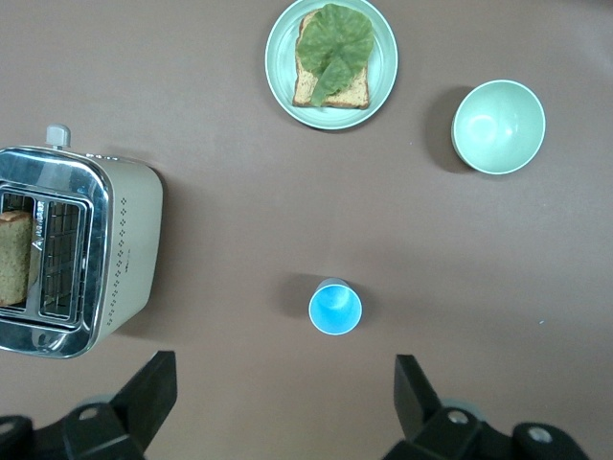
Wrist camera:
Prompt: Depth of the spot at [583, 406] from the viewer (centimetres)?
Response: Approximately 65.7 cm.

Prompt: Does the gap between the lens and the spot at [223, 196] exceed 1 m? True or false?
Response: False.

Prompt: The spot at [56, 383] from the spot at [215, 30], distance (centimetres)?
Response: Approximately 65.0 cm.

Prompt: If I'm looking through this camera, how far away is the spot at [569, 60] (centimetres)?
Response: Approximately 57.9 cm.

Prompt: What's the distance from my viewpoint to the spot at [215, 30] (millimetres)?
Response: Approximately 568 mm.

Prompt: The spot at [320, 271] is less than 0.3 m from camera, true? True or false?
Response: False.

